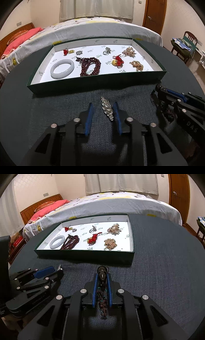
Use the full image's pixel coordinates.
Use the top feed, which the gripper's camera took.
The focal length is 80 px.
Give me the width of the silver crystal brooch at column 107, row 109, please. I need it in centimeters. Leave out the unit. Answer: 1.4
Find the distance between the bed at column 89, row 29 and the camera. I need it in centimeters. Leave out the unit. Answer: 39.4
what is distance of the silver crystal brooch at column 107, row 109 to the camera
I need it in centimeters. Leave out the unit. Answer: 12.2
